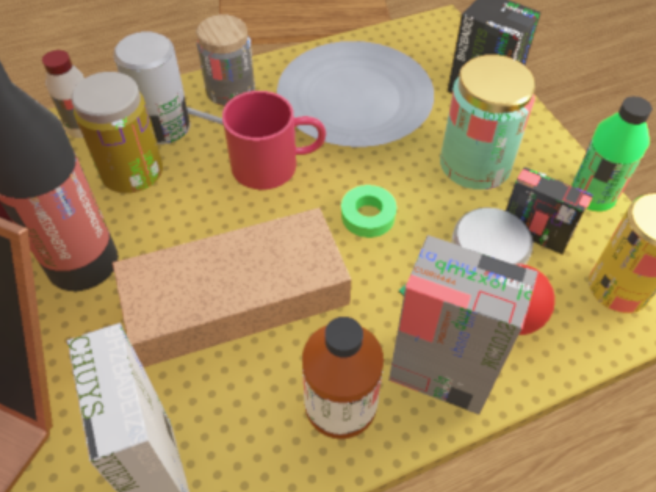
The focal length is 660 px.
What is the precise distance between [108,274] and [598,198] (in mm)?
551

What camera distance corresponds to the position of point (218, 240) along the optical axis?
2.220 ft

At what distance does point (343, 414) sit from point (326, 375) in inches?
2.08

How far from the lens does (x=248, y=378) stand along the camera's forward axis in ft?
2.100

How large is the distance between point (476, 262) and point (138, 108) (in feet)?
1.319

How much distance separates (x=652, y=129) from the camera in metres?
2.116

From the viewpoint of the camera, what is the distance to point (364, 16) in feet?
5.577

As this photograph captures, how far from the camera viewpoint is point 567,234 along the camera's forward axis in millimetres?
698

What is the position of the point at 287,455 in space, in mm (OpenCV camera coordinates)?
(-36, 189, 596)

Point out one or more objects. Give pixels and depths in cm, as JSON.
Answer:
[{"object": "bottle", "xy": [28, 162], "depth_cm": 55.0}, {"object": "mug", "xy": [268, 154], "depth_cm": 73.5}, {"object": "jar", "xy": [486, 121], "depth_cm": 69.0}]

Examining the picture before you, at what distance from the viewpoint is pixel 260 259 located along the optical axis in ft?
2.175

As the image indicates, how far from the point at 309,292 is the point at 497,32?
39.3cm

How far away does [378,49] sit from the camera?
914mm

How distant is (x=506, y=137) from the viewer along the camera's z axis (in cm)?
70.8

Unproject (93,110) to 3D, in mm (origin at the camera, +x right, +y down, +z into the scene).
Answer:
(-238, -138, 679)
